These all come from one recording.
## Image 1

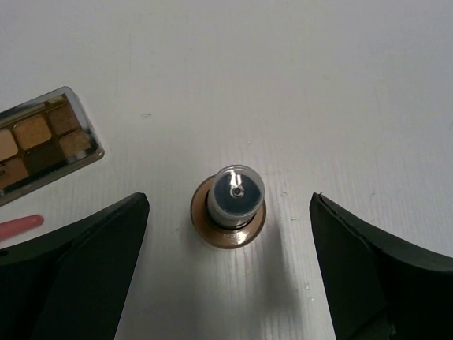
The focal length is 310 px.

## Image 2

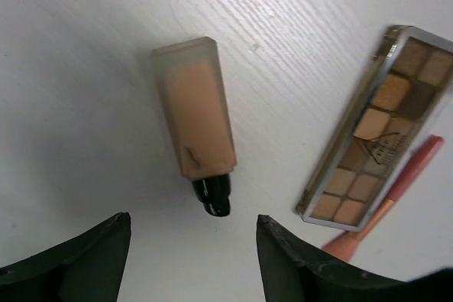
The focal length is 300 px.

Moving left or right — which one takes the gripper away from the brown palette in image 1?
right

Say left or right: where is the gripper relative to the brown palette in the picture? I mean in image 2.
left

